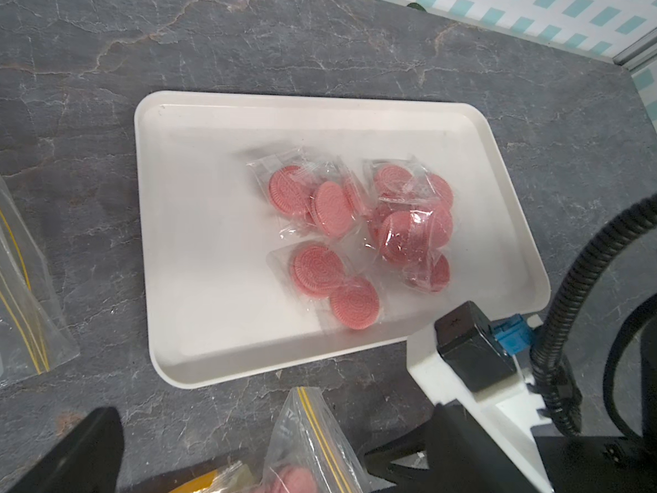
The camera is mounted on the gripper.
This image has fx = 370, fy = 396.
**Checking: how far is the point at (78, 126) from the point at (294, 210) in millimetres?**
193 millimeters

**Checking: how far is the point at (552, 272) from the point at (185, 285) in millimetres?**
407 millimeters

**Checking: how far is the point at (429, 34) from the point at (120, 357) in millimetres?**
509 millimeters

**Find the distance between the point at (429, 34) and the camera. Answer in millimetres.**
507 millimeters

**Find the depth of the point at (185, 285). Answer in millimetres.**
280 millimeters

